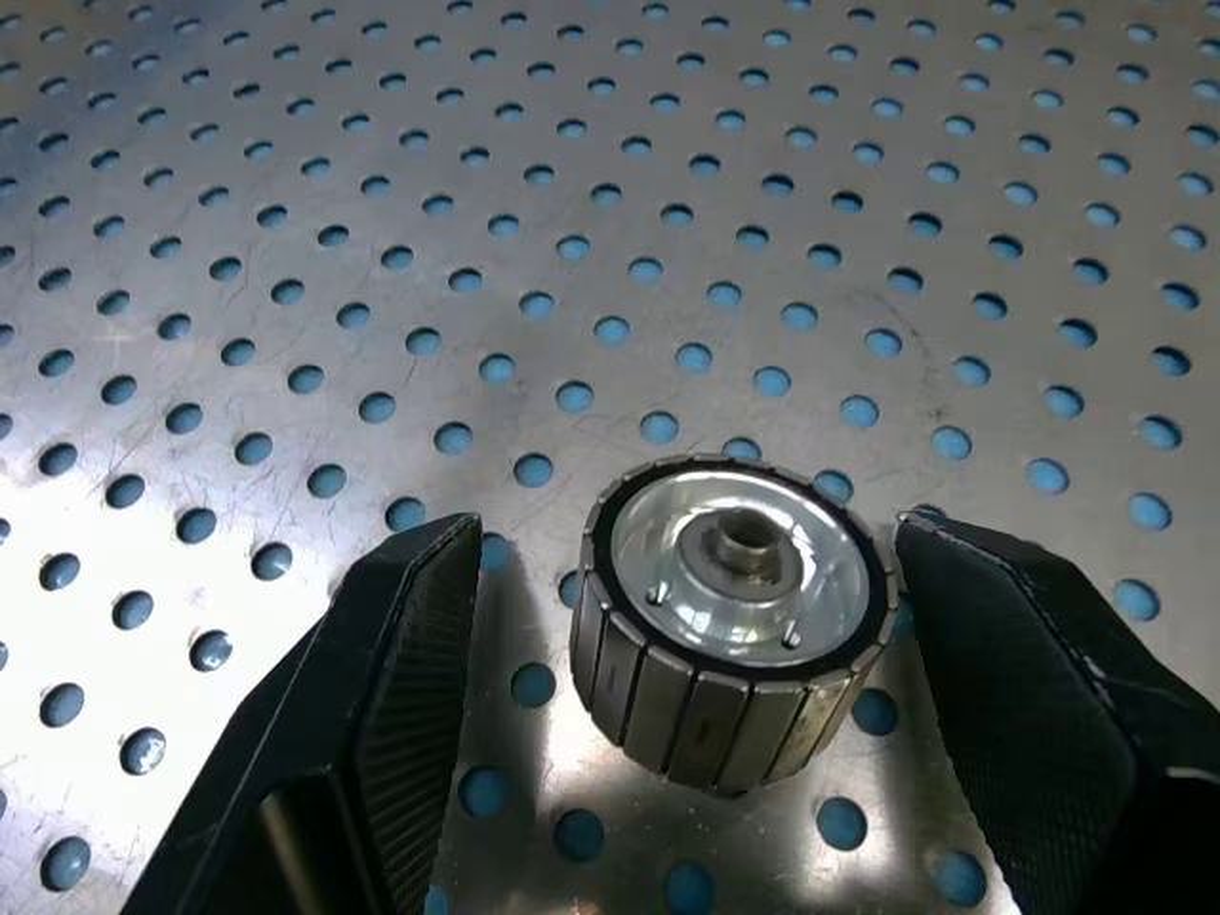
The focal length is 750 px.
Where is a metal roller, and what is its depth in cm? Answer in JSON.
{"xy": [734, 614], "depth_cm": 8.5}
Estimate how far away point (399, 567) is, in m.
0.084
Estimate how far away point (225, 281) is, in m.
0.146
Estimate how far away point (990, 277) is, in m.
0.140
